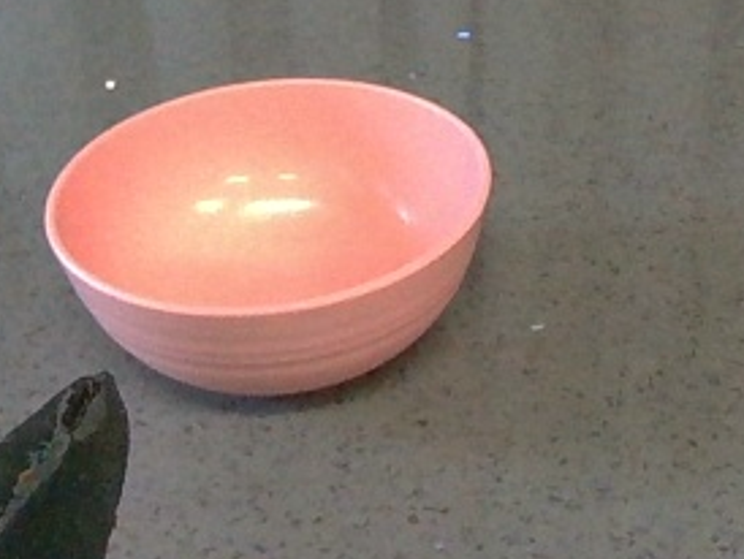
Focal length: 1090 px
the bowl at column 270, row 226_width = 12.2cm
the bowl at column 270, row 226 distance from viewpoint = 39.0cm
